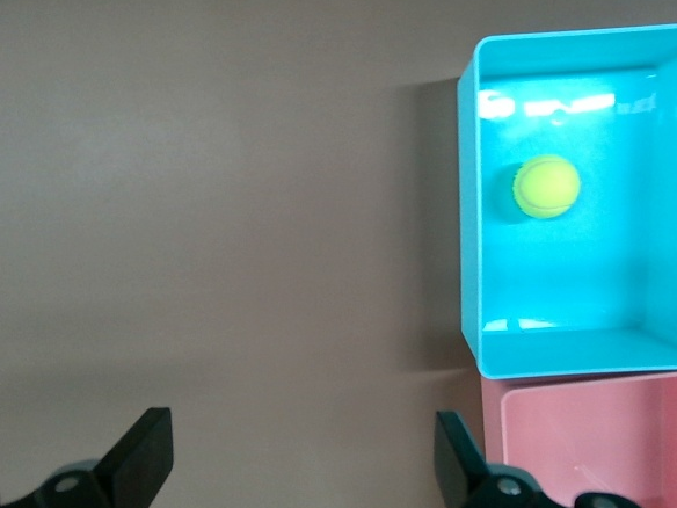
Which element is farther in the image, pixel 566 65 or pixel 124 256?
pixel 124 256

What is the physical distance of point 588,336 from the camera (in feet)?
1.667

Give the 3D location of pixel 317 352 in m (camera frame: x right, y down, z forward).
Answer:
(-0.025, 0.116, 0.530)

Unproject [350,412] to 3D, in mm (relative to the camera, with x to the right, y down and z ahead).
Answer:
(15, 191, 540)

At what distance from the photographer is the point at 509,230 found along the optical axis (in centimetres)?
51.3

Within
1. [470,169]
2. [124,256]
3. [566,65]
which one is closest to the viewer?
[470,169]

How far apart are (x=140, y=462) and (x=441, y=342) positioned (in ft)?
1.452

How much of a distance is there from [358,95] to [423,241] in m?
0.177

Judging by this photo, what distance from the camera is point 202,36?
484mm

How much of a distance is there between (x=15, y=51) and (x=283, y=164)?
31.6 centimetres

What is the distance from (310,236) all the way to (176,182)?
162 mm

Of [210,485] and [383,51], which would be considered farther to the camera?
[210,485]

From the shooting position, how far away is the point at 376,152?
50.0 cm

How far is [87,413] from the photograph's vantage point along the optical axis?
54.1 centimetres

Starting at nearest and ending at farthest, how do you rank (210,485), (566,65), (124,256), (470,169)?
1. (470,169)
2. (566,65)
3. (124,256)
4. (210,485)

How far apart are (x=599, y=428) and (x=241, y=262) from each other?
47.9 cm

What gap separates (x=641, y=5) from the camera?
478mm

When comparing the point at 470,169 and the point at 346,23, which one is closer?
the point at 470,169

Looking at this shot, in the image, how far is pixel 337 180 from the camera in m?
0.504

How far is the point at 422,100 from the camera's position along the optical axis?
19.39 inches

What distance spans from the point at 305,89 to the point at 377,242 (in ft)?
0.612

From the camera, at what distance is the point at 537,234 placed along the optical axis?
513 millimetres

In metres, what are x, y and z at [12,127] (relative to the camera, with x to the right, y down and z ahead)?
(-0.365, -0.142, 0.497)
